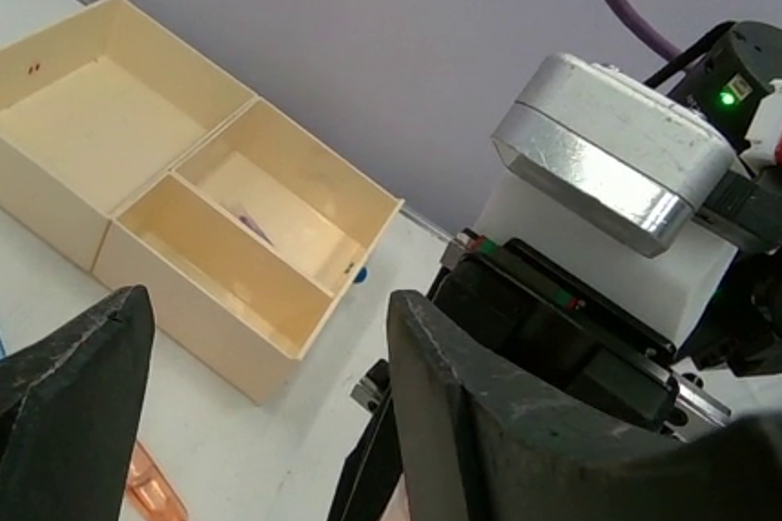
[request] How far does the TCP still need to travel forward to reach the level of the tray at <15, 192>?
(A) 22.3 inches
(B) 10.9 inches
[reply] B
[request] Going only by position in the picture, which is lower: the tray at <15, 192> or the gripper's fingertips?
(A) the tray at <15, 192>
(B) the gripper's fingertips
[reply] B
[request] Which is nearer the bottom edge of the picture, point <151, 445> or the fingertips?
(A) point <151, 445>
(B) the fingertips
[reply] A
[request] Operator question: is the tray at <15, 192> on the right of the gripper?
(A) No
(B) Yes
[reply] A
